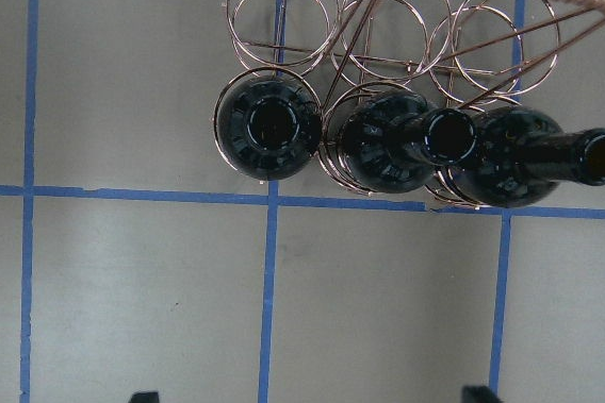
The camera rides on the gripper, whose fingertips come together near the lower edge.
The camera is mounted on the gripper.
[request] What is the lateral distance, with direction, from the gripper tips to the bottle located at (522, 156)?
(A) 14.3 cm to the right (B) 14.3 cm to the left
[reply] A
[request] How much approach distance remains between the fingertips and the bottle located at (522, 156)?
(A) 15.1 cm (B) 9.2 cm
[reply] A
